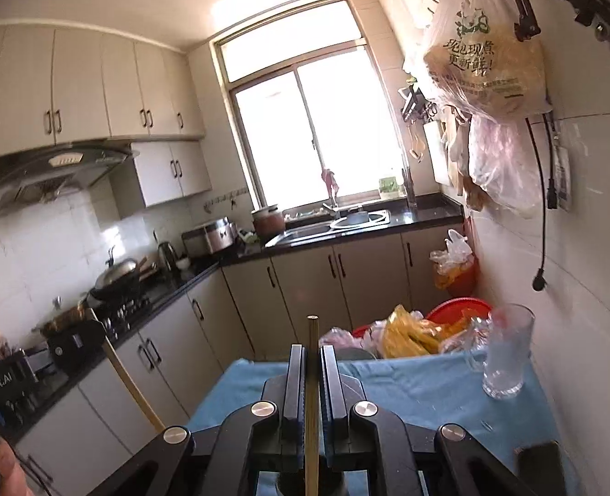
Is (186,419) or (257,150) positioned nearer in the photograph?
(186,419)

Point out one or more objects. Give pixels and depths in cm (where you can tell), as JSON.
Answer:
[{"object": "dark phone", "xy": [541, 463]}, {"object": "glass mug", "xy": [507, 353]}, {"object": "blue cloth", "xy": [427, 390], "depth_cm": 43.5}]

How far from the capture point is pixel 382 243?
4.622 feet

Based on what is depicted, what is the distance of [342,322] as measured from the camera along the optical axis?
1.618 meters

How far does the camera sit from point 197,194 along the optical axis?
6.993 feet

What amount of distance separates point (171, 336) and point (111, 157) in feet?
3.124

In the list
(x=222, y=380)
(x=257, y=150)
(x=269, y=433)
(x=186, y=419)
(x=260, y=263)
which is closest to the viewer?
(x=269, y=433)

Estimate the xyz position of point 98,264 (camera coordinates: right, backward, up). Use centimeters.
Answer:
(-125.7, -138.2, -6.0)

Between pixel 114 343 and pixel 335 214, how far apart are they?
146.9cm

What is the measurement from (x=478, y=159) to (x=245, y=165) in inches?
72.68

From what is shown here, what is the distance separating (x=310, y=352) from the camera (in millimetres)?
111

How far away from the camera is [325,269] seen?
1541 millimetres

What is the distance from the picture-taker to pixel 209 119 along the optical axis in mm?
2012

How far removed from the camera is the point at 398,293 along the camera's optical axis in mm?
1465

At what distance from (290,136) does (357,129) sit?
508 mm

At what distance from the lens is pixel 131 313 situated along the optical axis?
1.167 m

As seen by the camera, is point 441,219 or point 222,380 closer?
point 222,380

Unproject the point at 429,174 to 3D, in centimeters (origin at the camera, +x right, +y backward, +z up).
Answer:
(79.8, -166.4, 49.2)
